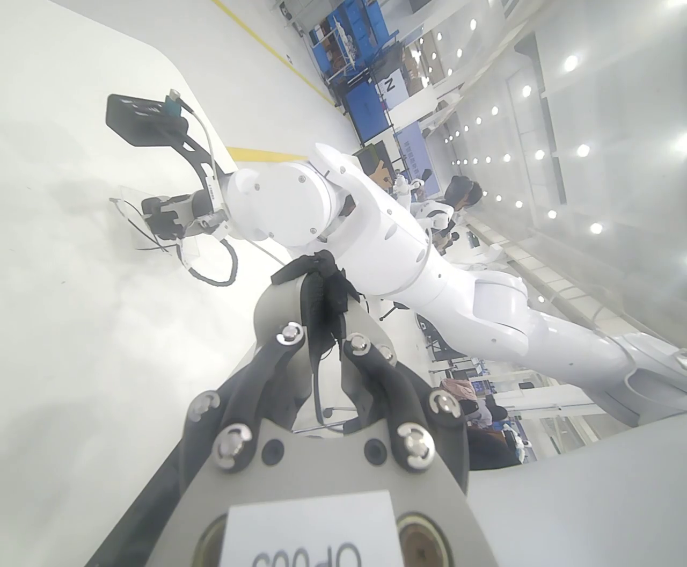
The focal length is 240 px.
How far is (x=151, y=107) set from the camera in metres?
0.24

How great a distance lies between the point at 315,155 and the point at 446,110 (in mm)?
7464

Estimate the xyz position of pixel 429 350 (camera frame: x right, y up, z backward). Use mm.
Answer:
(1993, -1379, -4801)

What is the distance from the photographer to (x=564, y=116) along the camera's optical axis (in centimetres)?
413.6

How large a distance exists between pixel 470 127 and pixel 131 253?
7.72 meters

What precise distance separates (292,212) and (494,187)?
7643 mm

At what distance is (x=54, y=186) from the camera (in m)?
0.29

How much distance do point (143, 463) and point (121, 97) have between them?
382 millimetres

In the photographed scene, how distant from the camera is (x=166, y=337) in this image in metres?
0.34

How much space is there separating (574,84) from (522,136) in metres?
1.15

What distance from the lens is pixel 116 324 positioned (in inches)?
11.64

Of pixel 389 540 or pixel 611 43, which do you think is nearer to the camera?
pixel 389 540

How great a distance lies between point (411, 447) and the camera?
5.8cm

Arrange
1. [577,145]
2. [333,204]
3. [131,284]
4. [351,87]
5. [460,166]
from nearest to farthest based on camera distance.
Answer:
[333,204] < [131,284] < [577,145] < [351,87] < [460,166]

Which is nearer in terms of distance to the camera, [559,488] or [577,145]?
[559,488]

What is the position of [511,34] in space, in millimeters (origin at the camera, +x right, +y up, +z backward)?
(3155, 4316, -4174)

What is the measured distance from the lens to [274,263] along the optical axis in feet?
2.01

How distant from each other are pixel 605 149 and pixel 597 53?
1.34 meters

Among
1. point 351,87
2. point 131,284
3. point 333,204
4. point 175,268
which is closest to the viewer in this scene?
point 333,204

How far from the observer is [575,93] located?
387.4 centimetres

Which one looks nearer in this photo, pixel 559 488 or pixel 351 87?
pixel 559 488

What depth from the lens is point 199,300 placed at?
0.40 m

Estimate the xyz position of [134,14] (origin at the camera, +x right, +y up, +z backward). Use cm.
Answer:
(-112.6, 153.5, -137.3)
